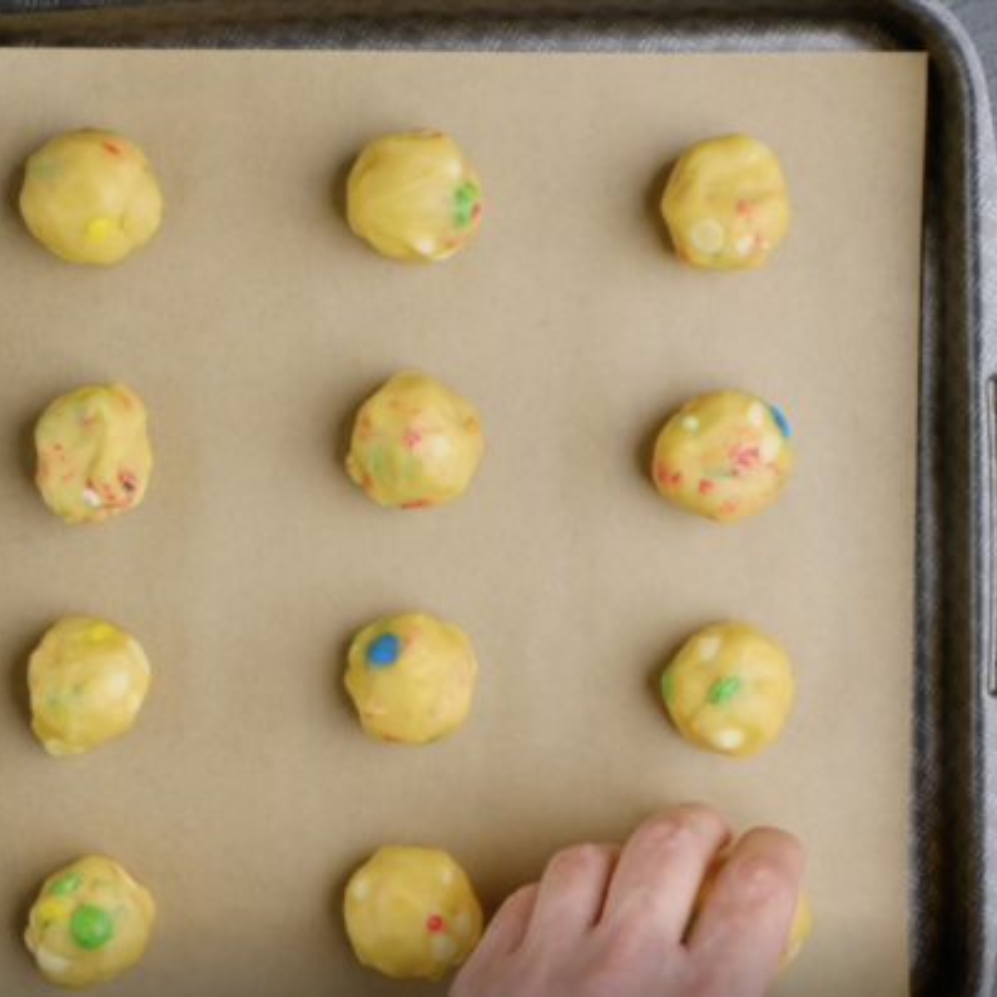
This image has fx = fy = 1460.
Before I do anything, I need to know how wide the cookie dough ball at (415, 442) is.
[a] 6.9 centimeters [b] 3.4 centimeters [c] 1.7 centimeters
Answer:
b
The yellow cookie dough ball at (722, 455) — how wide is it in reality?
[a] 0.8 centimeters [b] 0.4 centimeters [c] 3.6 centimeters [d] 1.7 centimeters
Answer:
c
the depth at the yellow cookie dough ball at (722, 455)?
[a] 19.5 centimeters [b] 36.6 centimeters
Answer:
b
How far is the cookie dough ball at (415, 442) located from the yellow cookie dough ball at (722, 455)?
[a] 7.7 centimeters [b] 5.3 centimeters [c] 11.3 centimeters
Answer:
a
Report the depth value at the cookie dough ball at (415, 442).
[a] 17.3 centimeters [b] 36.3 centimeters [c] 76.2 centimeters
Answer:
b
